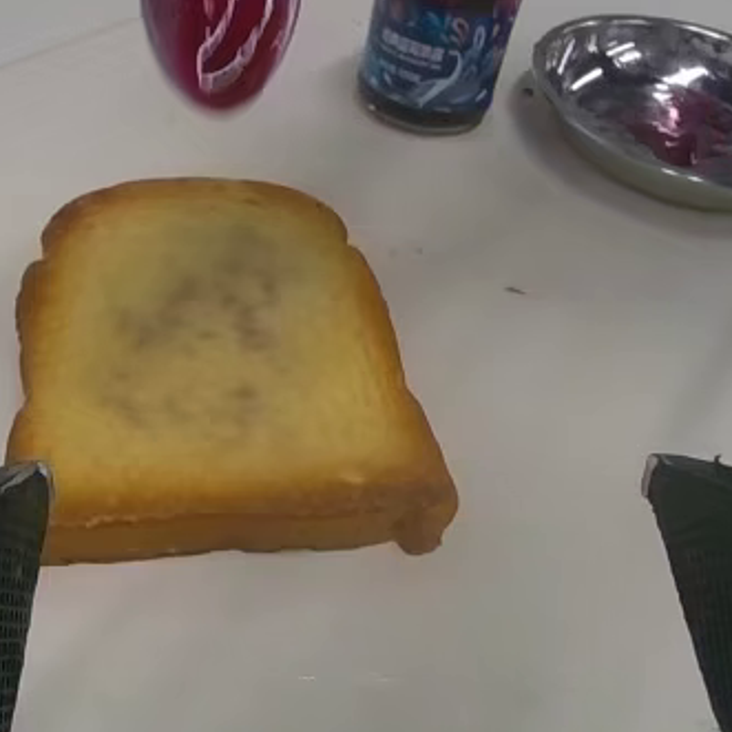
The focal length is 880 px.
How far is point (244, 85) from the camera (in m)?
0.16
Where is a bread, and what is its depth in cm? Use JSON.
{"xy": [220, 405], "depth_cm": 21.9}
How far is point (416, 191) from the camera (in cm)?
32.5
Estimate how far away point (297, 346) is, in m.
0.23
